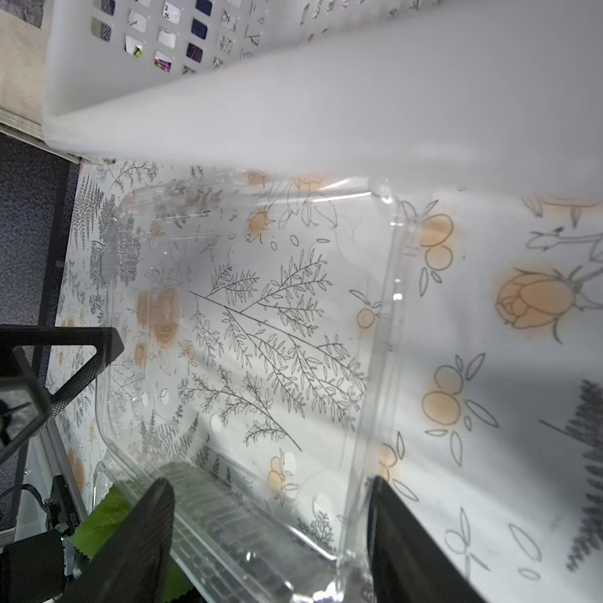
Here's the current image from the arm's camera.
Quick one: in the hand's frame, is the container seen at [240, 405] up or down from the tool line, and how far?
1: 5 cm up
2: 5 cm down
2
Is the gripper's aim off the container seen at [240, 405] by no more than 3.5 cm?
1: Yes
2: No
2
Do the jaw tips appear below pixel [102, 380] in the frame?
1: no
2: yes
2
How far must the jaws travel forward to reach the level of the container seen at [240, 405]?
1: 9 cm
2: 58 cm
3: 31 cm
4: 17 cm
1
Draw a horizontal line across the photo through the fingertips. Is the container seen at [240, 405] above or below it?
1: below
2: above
2
